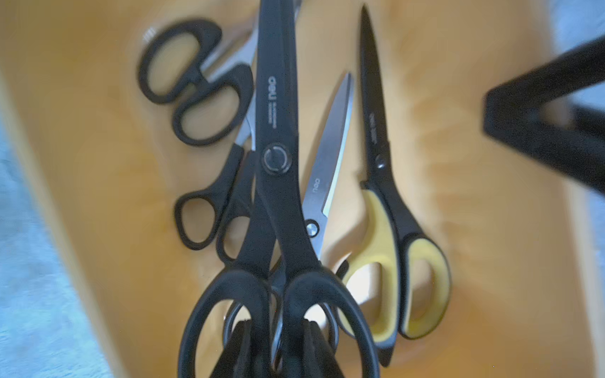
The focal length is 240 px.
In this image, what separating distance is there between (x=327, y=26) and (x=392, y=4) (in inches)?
1.40

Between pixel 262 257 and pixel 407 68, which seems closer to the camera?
pixel 262 257

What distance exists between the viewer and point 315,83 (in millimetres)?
131

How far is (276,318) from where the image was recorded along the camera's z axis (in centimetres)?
10.7

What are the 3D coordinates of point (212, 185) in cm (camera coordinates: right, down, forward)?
(-5.1, -0.2, 12.8)

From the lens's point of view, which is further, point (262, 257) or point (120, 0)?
point (120, 0)

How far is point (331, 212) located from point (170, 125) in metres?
0.10

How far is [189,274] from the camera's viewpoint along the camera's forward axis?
0.433 ft

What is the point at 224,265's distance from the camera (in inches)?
5.34

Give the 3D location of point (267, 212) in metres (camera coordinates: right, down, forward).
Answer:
(-0.014, 0.009, 0.091)

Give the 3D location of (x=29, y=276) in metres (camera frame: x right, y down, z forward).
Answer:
(-0.163, 0.049, 0.128)

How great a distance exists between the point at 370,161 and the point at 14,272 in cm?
21.7

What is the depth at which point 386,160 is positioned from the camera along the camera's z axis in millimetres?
133

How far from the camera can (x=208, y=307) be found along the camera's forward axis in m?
0.09

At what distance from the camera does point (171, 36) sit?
12.0cm

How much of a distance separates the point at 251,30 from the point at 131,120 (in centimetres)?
8.0

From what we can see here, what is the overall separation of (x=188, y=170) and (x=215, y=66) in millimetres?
55

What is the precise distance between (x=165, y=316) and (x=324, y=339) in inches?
3.35

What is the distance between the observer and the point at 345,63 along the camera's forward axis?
0.13 m

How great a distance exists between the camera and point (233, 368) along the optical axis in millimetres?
64

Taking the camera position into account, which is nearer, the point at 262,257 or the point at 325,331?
the point at 262,257
